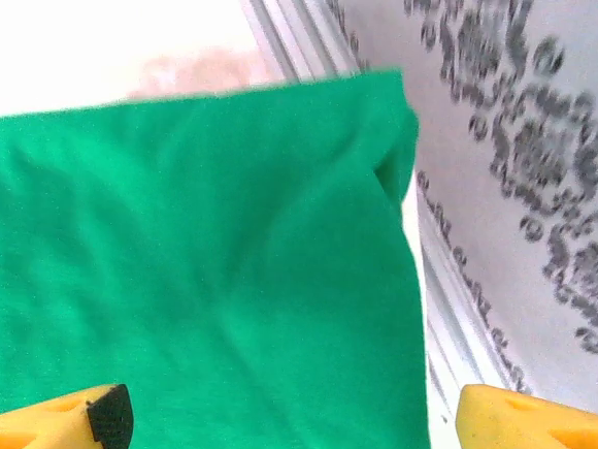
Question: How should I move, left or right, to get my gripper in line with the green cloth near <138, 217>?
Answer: left

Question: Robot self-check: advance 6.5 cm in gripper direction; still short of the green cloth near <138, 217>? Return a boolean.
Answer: True

